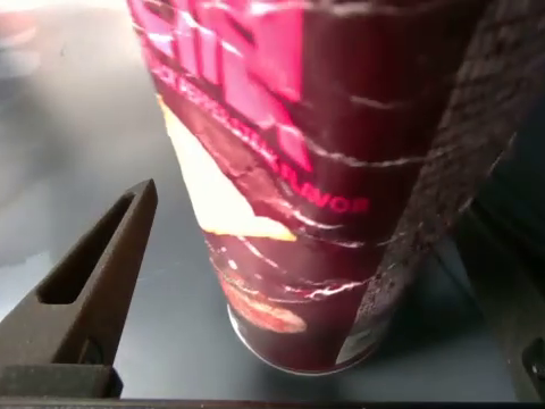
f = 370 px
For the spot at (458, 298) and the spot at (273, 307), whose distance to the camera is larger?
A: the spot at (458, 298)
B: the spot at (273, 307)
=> A
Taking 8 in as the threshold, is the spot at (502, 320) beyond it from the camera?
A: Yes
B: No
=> B
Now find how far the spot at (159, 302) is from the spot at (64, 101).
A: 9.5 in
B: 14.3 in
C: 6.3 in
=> C
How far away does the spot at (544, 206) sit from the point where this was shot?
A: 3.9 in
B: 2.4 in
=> A
